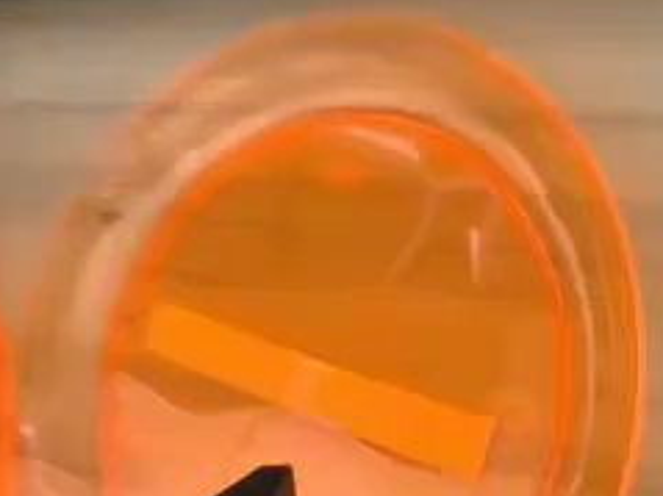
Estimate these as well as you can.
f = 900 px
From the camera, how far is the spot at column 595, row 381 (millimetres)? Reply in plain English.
The depth of the spot at column 595, row 381 is 159 mm.
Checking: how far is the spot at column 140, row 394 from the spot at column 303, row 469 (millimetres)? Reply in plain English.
The direct distance between the spot at column 140, row 394 and the spot at column 303, row 469 works out to 52 mm.
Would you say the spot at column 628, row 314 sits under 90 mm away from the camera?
No.
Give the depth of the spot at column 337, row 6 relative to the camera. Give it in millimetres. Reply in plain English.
The spot at column 337, row 6 sits 219 mm from the camera.
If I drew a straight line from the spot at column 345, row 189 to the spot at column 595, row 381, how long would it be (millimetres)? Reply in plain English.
The distance from the spot at column 345, row 189 to the spot at column 595, row 381 is 73 mm.
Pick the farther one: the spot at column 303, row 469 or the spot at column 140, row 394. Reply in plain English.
Given the spot at column 303, row 469 and the spot at column 140, row 394, the farther one from the lens is the spot at column 140, row 394.
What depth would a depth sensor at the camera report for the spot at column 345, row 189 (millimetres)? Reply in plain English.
The spot at column 345, row 189 is at a depth of 203 mm.
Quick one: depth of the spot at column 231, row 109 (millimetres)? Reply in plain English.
The distance from the camera to the spot at column 231, row 109 is 229 mm.
